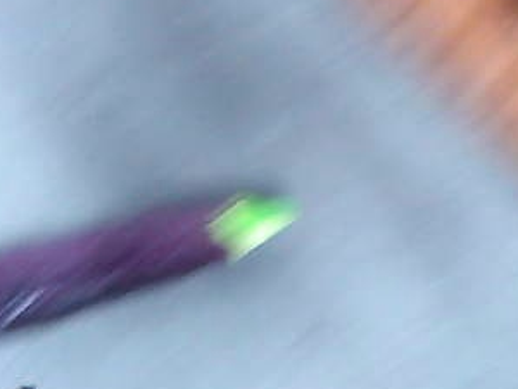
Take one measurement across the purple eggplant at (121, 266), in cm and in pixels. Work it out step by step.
True size ≈ 3.6 cm
Edges: (110, 223), (128, 291)
Apparent size = √((128 − 110)² + (291 − 223)²) = 70 px
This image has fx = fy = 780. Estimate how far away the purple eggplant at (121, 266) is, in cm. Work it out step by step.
Depth = focal length × true size ÷ apparent size = 780 × 3.6 ÷ 70 = 40.1 cm
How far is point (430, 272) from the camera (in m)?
0.398
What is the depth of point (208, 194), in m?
0.414
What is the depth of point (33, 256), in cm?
38.4
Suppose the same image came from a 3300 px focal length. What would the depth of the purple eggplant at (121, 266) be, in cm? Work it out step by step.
Depth = focal length × true size ÷ apparent size = 3300 × 3.6 ÷ 70 = 169.7 cm
